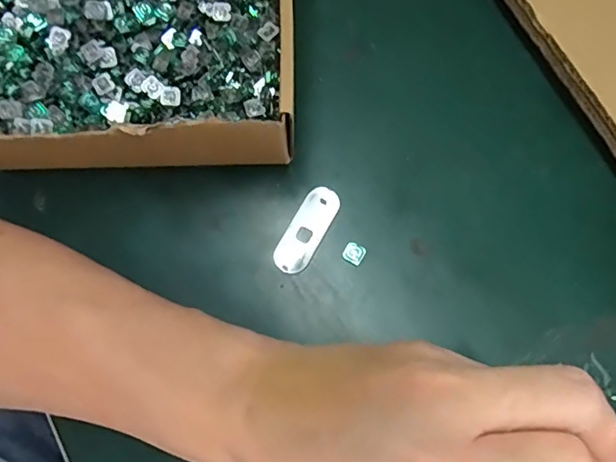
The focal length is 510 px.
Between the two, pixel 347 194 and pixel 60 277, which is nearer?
pixel 60 277

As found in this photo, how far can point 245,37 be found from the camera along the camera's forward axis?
0.885 ft

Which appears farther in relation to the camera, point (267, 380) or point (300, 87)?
point (300, 87)

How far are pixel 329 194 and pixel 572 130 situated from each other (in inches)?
5.43

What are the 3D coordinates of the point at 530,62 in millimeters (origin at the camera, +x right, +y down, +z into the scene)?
(129, -98, 292)

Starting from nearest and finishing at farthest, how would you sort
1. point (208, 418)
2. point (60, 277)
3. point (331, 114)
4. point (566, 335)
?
point (208, 418), point (60, 277), point (566, 335), point (331, 114)

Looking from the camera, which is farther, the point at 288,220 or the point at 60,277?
the point at 288,220

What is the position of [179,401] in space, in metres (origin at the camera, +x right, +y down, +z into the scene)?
(-0.048, 0.063, 0.188)

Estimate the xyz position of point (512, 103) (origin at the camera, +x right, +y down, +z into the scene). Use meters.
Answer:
(0.116, -0.073, 0.289)

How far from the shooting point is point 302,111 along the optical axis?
0.284 m

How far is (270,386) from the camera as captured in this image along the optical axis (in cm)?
18.3

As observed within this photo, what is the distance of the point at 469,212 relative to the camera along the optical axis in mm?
270

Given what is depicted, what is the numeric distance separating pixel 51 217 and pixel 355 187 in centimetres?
16.5

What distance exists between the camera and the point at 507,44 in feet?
0.976

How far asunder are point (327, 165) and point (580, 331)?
153mm

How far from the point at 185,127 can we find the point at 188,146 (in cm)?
1.9

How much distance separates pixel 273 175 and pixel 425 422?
160 millimetres

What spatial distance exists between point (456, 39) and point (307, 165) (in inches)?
4.85

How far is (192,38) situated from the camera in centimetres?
27.6

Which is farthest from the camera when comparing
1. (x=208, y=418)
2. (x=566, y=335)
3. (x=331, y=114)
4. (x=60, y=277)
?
(x=331, y=114)

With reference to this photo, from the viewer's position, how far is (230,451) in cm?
18.0

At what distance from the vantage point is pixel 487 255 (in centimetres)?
26.2

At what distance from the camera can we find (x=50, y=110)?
0.820 ft
